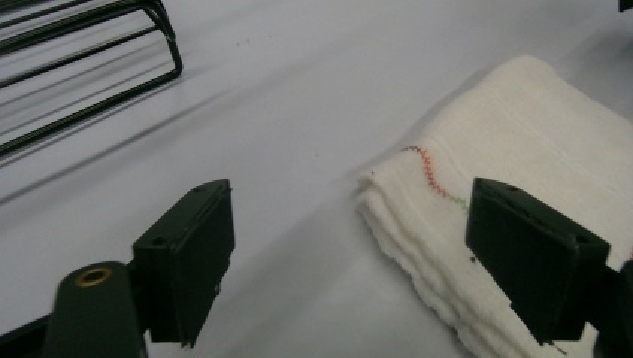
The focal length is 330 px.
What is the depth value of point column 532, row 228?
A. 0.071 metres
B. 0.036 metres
A

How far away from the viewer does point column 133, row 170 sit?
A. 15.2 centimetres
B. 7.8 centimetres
A

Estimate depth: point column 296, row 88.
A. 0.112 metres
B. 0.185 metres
B

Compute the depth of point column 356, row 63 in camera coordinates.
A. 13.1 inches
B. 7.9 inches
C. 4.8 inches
B

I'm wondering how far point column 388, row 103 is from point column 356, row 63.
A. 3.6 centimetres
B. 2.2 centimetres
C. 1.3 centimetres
A

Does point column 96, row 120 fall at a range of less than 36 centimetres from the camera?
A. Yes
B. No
A

